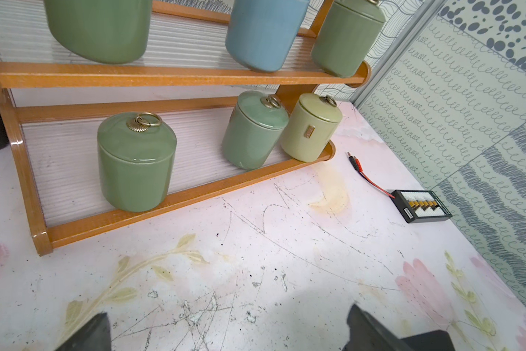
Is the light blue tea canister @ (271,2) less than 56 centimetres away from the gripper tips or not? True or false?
true
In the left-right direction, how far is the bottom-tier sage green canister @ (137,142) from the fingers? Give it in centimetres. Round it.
left 9 centimetres
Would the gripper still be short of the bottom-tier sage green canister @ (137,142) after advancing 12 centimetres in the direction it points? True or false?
true
